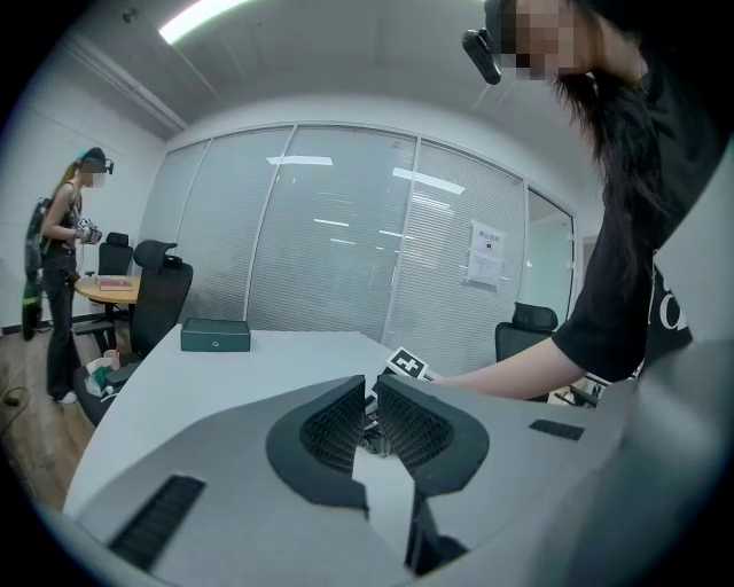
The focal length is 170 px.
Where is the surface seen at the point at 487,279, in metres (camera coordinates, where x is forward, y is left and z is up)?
(1.189, -0.926, 0.109)

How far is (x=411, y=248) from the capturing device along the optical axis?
117.8 cm

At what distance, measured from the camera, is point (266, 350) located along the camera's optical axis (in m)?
0.584

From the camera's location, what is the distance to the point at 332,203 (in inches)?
45.72

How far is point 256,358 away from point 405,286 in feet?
3.188

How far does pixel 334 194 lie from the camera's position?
3.799 feet

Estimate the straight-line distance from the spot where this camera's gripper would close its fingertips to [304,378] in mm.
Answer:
469

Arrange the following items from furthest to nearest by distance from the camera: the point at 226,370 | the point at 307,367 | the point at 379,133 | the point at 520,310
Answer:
1. the point at 379,133
2. the point at 520,310
3. the point at 307,367
4. the point at 226,370

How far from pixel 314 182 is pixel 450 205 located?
104.0 cm

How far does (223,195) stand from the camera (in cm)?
113.4

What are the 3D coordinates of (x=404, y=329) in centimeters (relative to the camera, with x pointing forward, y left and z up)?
(120.3, -25.3, -26.0)

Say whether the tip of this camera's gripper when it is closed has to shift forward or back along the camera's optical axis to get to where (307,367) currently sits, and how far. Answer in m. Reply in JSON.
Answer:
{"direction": "forward", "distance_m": 0.438}

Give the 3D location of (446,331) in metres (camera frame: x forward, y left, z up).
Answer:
(1.207, -0.579, -0.289)

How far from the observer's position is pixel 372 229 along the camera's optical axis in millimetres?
1173

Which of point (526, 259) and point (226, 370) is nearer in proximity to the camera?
point (226, 370)

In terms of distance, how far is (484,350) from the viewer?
121.7cm

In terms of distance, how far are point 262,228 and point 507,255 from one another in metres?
1.964

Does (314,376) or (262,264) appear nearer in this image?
(314,376)

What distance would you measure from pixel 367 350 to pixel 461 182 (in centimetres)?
142.8

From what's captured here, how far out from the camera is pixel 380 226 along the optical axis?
3.847ft

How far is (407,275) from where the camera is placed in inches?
46.72

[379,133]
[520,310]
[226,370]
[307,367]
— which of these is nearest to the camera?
[226,370]

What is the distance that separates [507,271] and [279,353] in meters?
1.638

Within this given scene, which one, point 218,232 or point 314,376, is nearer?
point 314,376

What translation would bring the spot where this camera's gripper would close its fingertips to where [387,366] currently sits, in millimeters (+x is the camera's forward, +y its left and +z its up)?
(163, -22, -68)

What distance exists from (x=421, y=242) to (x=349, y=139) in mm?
1044

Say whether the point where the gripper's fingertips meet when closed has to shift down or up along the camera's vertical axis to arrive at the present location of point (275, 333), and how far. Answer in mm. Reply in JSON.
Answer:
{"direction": "down", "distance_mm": 140}
